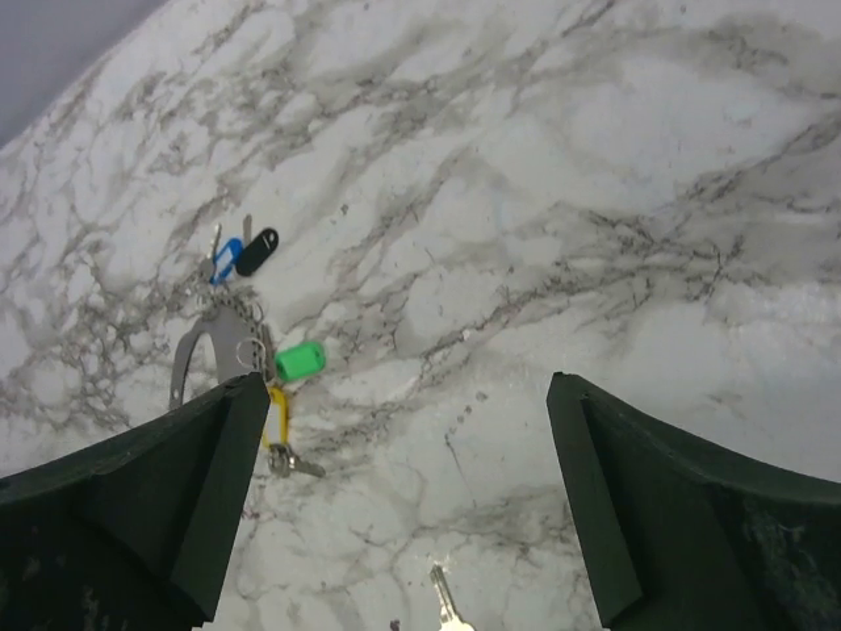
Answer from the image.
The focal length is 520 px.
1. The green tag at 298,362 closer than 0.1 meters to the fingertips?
no
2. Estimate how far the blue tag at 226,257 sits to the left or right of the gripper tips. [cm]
15.9 centimeters to the left
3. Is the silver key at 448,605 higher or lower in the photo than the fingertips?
lower
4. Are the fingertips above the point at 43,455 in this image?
yes
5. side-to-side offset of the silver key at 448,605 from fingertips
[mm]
20 millimeters to the right
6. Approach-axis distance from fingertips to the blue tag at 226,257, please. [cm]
23.9 centimeters
